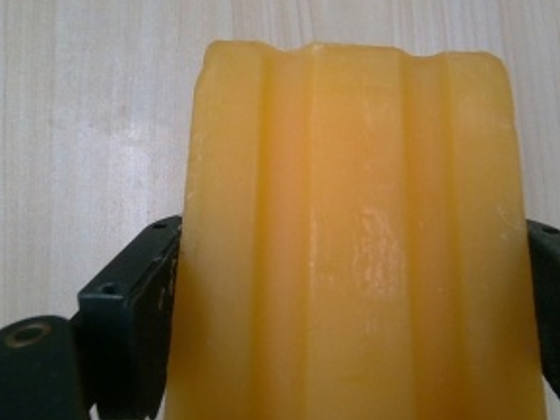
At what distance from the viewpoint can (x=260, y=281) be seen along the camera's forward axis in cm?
7.9

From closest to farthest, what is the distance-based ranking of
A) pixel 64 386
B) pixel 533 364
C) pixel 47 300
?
pixel 64 386 < pixel 533 364 < pixel 47 300

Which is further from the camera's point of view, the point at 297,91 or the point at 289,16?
the point at 289,16

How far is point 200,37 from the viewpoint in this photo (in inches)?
7.87

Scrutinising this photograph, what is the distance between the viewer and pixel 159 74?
7.78 inches

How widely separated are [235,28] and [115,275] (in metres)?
0.162

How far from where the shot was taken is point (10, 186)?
191mm

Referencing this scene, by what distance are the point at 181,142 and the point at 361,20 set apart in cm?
10.4

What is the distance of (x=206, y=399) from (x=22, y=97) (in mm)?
181

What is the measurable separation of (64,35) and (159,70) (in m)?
0.048

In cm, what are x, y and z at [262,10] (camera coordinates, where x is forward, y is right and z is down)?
(20.1, -0.8, -9.6)

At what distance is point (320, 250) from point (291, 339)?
1.7cm

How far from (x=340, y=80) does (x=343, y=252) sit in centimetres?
3.5

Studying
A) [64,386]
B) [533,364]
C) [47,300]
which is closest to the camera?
[64,386]

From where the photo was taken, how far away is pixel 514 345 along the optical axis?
7.4 cm

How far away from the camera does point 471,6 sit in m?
0.200

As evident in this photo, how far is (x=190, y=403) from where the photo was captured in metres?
0.076

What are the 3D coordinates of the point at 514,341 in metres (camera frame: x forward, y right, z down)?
(0.075, 0.043, 0.024)

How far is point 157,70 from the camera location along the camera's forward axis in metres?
0.198

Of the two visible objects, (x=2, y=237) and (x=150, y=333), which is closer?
(x=150, y=333)

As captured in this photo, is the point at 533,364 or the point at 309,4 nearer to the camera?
the point at 533,364

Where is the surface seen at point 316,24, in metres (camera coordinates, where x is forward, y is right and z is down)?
(0.200, 0.018, -0.089)

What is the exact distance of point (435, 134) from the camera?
0.083 metres
